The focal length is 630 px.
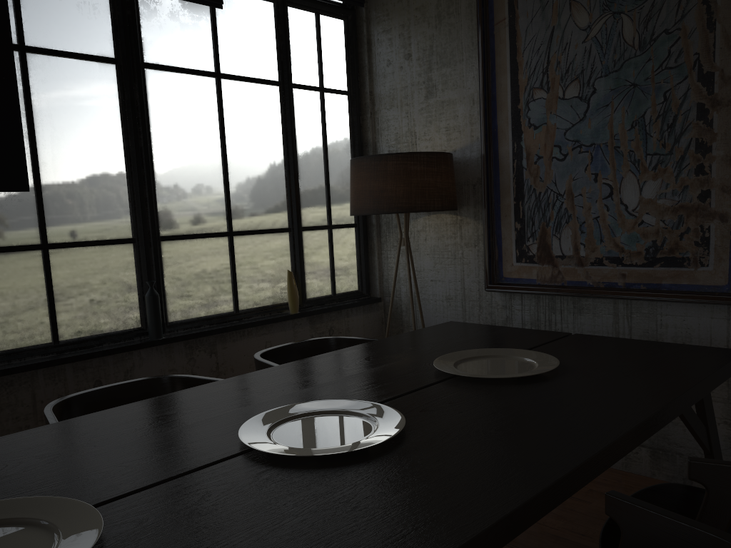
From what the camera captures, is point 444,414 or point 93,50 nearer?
point 444,414

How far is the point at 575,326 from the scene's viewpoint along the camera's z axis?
407cm

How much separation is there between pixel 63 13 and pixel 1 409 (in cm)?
214

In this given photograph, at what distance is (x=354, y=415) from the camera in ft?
7.03

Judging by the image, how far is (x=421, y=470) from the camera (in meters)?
1.67

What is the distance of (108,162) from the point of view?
3.66 meters

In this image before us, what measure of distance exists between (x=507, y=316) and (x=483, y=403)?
2294 mm

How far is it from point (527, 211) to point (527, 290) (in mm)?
519

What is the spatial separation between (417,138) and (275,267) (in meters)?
1.45

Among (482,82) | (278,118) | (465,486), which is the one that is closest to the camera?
(465,486)

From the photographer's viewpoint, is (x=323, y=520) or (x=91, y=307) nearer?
(x=323, y=520)

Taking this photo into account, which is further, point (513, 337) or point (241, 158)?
point (241, 158)

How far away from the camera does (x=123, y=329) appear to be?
3.78m

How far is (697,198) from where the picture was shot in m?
3.42

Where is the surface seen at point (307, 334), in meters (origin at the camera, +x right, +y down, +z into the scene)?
(-0.43, 0.29, 4.67)

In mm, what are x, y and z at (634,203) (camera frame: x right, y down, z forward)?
(1554, -524, 3657)

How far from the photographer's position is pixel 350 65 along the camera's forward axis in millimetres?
4968

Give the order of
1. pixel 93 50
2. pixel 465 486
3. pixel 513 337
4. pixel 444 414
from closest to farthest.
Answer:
1. pixel 465 486
2. pixel 444 414
3. pixel 513 337
4. pixel 93 50

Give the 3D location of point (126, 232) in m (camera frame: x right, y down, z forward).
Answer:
(-1.42, -0.37, 3.76)

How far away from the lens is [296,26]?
459cm

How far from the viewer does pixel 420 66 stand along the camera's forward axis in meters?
4.67

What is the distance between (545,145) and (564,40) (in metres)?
0.62

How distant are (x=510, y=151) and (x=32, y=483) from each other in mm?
3409
